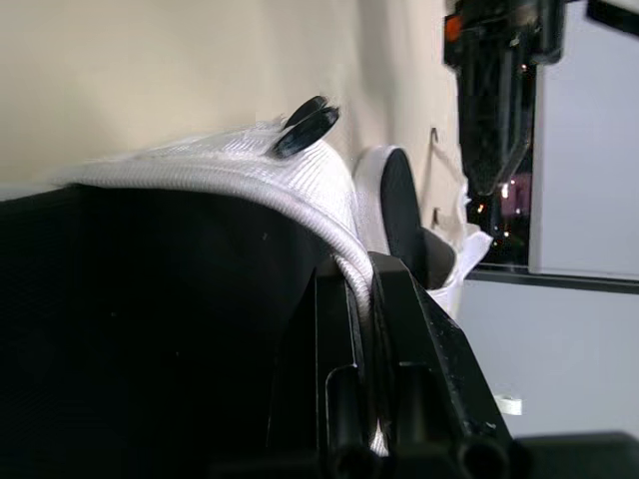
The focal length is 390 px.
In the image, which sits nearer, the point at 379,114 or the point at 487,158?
the point at 487,158

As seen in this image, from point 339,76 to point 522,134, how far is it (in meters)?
0.120

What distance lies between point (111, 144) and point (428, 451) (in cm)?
11.3

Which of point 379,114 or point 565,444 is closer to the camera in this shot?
point 565,444

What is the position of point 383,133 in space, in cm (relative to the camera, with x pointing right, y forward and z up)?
(5.0, 31.8, 8.9)

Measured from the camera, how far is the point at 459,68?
191 millimetres

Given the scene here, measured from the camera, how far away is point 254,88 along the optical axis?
173 mm

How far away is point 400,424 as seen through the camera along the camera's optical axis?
62mm

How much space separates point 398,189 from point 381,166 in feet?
0.083

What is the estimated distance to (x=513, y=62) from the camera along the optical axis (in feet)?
0.578

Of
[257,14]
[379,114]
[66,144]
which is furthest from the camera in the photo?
[379,114]

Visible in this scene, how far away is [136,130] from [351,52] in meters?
0.189

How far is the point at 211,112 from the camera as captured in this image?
0.492 ft

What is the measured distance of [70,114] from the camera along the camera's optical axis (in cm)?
10.3

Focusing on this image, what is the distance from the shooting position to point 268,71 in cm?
18.2

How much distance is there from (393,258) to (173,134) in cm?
9.2

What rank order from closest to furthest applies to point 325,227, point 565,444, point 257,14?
point 565,444, point 325,227, point 257,14

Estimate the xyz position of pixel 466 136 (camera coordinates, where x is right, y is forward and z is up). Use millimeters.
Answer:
(72, 194, 53)

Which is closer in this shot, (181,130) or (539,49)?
(181,130)

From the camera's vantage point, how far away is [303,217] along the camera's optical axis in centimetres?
7.4

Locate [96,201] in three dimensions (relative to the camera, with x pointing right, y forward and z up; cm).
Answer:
(-5.1, 8.7, 0.9)

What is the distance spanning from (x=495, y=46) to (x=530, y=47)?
0.018 m

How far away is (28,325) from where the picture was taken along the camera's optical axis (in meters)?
0.085
